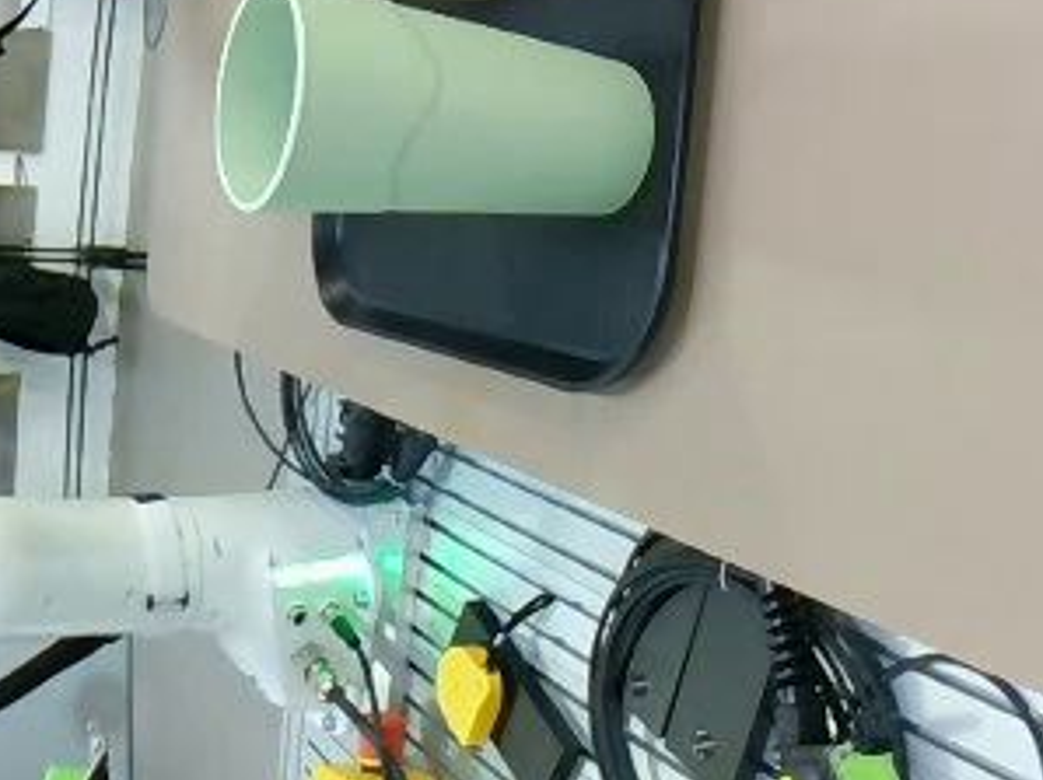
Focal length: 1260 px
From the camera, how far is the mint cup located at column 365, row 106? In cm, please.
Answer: Its depth is about 42.4 centimetres.
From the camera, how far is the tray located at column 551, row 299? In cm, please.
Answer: Its depth is about 56.5 centimetres.
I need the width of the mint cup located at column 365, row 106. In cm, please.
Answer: Approximately 7.3 centimetres.
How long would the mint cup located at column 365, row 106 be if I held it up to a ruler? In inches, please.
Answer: It measures roughly 6.8 inches.
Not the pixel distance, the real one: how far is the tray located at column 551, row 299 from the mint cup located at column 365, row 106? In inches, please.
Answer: That's roughly 6.6 inches.
